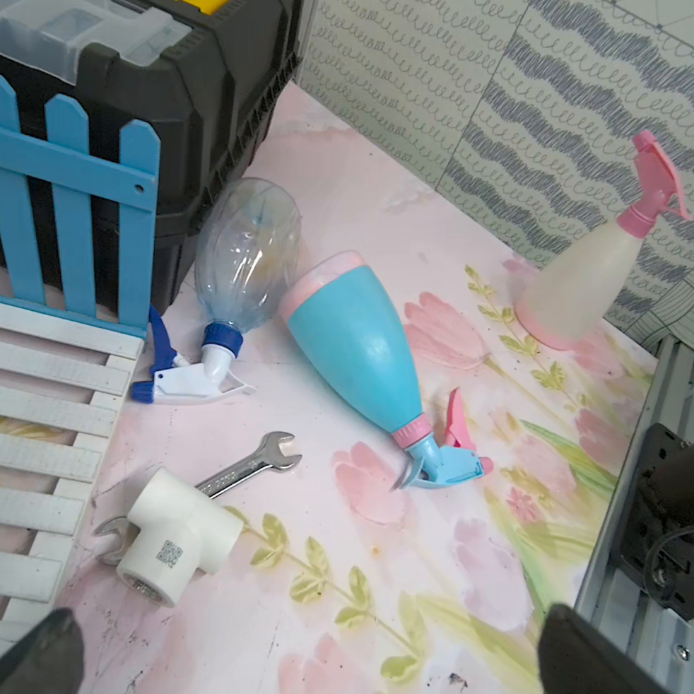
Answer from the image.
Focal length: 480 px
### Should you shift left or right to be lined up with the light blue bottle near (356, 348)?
Right.

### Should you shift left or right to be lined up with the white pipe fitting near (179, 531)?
Left.

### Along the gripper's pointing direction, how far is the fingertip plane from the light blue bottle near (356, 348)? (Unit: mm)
Around 269 mm.

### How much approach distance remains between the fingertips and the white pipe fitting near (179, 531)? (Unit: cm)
Around 13.7 cm.

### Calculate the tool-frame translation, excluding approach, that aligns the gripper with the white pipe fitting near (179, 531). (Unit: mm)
74 mm left and 112 mm down.

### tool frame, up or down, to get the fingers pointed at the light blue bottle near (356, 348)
Down.

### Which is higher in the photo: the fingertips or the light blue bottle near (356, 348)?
The light blue bottle near (356, 348).

